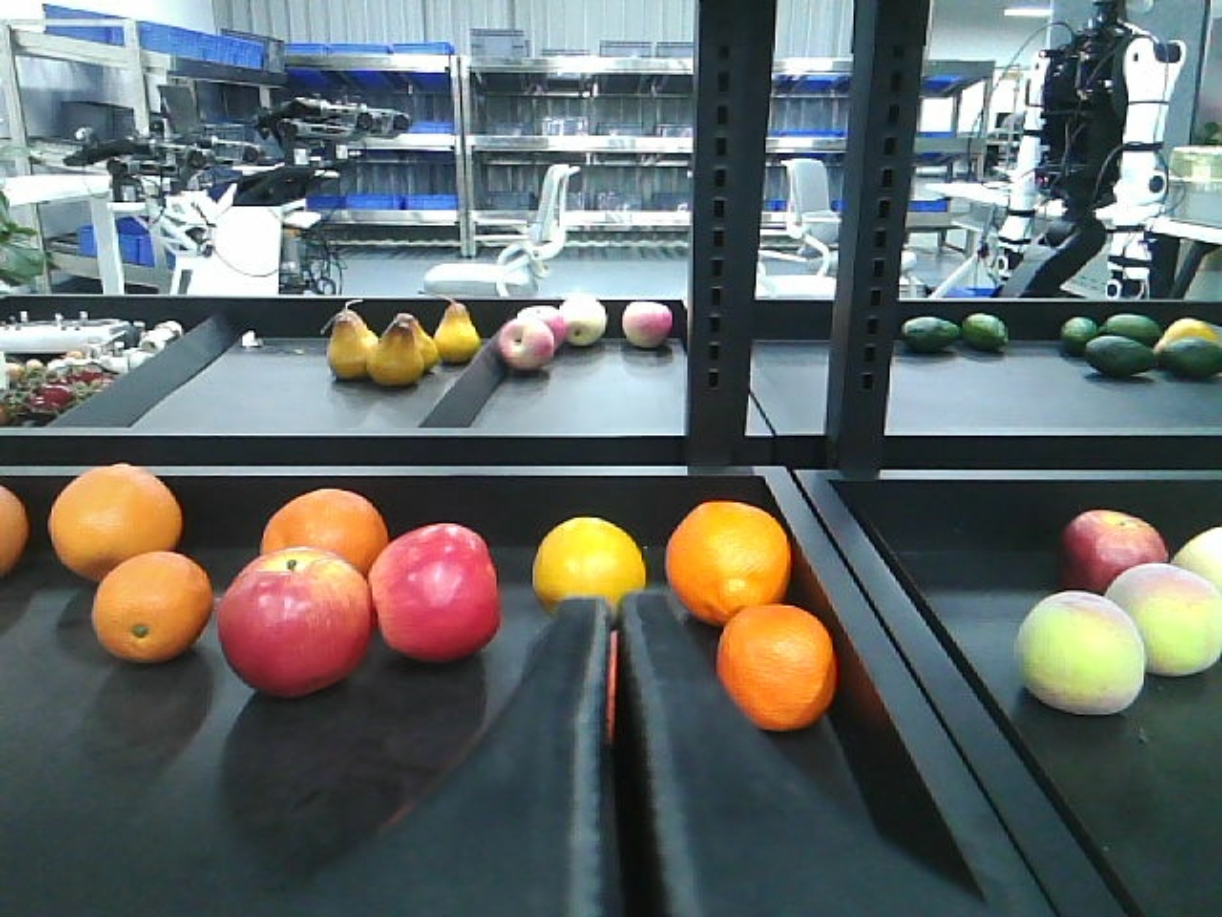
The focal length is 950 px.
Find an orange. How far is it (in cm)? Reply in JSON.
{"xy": [774, 650], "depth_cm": 56.2}
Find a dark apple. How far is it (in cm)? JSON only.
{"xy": [1104, 543], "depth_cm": 73.6}
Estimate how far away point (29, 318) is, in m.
1.513
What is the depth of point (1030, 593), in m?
0.761
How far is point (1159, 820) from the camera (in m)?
0.517
